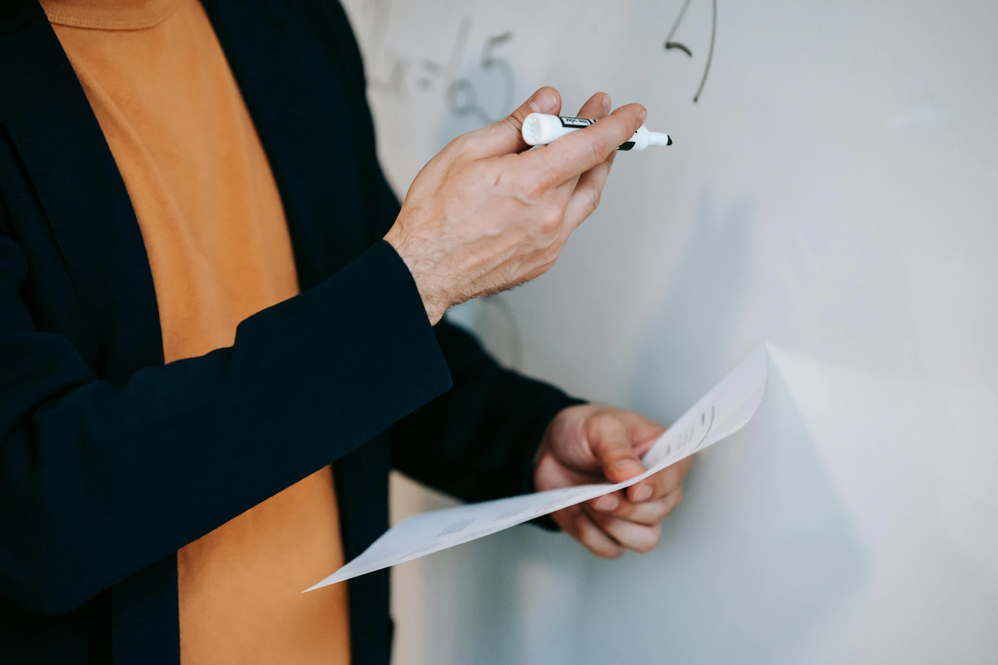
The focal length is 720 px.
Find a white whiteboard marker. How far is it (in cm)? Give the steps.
Pixel: (563, 124)
Endpoints: (523, 127), (671, 141)
Apparent size = sqrt((671 - 523)^2 + (141 - 127)^2) = 149 px
Real size: about 11.5 cm
Depth = focal length * real size / apparent size = 720 * 11.5 / 149 = 55.6 cm
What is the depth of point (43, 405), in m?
0.541
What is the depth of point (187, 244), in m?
0.704
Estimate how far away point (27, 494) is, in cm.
51.4
